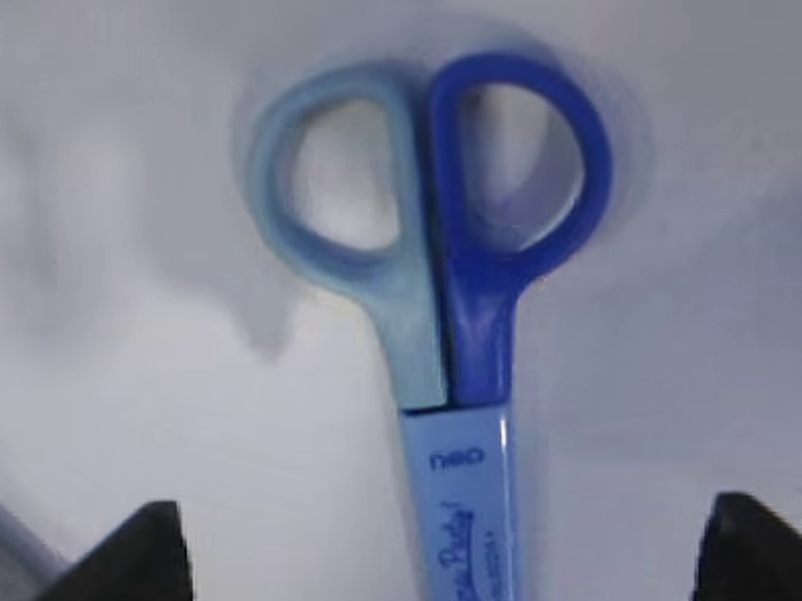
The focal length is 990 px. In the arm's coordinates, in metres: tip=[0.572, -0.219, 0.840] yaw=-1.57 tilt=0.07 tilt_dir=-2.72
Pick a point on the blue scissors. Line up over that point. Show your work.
Blue scissors: pixel (447, 378)
Spot straight below the gripper: (430, 368)
Gap right in the picture ≈ 0.003 m
Gap up in the picture ≈ -0.002 m
Picture right, in the arm's axes = (cos(yaw), sin(yaw)) = (cos(-1.57), sin(-1.57)) = (0.001, -1.000)
Picture up, in the arm's axes = (-sin(yaw), cos(yaw)) = (1.000, 0.001)
Move = gap right × picture right + gap up × picture up = 0.003 × (0.001, -1.000) + (-0.002) × (1.000, 0.001) = (-0.002, -0.003) m
Target = tip + move = (0.572, -0.219) + (-0.002, -0.003) = (0.570, -0.222) m
Distance to move = √((-0.002)² + (-0.003)²) = 0.004 m
Lined up already (within 0.02 m)? 0.004 < 0.02, so yes
